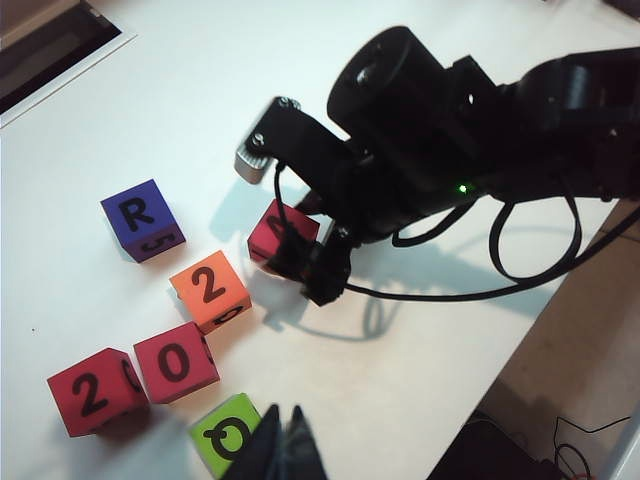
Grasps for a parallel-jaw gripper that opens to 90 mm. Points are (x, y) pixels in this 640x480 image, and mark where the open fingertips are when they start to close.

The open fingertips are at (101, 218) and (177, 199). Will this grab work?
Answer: Yes

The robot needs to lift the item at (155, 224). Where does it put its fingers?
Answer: [[110, 241], [182, 208]]

